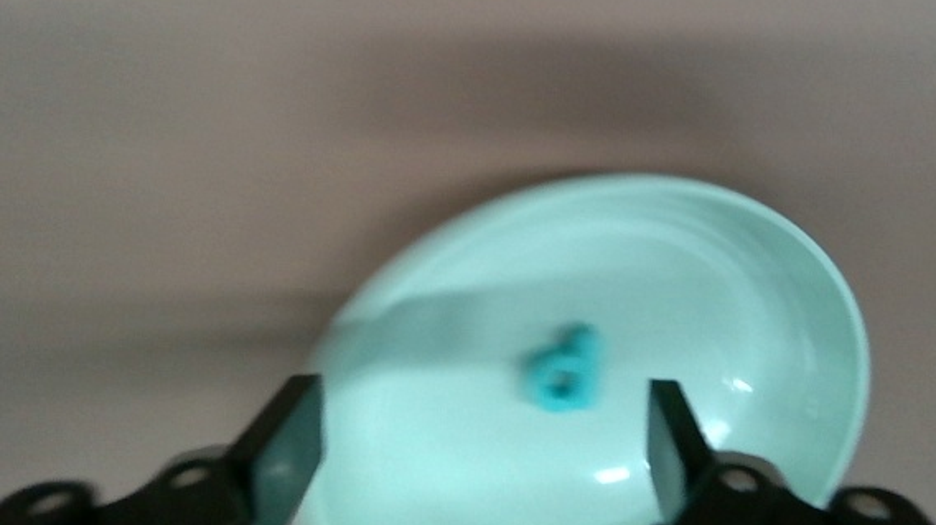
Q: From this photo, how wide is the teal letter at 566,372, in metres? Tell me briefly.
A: Side to side, the width of the teal letter at 566,372 is about 0.025 metres.
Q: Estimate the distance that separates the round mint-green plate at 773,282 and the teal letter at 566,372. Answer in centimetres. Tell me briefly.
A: Straight-line distance, the round mint-green plate at 773,282 to the teal letter at 566,372: 7.9 centimetres.
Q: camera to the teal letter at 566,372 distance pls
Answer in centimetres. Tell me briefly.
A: From where the picture was taken, the teal letter at 566,372 is about 22.3 centimetres away.
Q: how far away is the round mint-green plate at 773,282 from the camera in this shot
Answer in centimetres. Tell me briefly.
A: The z-distance from the camera to the round mint-green plate at 773,282 is 22.2 centimetres.
